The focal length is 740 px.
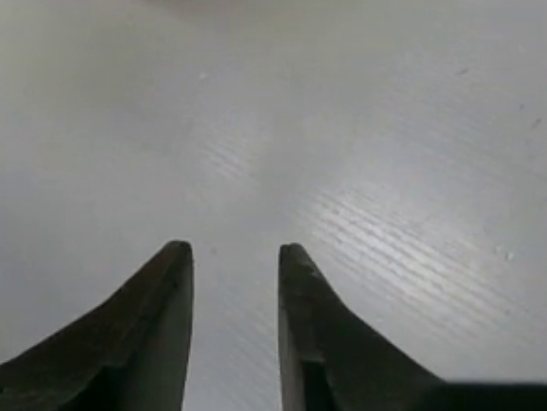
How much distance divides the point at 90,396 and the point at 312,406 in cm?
2.3

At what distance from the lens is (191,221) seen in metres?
0.413

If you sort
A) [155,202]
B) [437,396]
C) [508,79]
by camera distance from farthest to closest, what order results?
[155,202] → [508,79] → [437,396]

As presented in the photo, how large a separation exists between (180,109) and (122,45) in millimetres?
72

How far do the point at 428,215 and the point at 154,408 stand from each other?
0.856 ft

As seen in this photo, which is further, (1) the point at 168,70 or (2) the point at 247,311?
(1) the point at 168,70

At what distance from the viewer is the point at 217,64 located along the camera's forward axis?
434 mm

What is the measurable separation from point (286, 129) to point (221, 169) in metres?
0.044

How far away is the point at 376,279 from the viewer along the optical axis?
0.358 metres

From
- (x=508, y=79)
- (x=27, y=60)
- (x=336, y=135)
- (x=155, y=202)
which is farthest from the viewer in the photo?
(x=27, y=60)

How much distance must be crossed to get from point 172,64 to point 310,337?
373 millimetres

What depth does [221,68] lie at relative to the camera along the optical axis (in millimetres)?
433

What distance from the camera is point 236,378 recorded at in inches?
14.79

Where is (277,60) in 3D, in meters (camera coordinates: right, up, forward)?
(0.002, 0.083, 0.417)

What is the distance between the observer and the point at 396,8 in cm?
39.3

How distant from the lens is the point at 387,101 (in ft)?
1.251

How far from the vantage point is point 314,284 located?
12.1cm

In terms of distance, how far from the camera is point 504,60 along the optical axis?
35.9 cm

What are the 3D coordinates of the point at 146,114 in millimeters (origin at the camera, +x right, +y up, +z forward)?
(-78, 56, 447)

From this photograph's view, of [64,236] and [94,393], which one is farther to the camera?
[64,236]

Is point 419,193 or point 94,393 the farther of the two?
point 419,193

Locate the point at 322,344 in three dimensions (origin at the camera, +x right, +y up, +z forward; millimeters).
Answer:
(6, -17, 93)

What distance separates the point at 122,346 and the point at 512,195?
11.08 inches
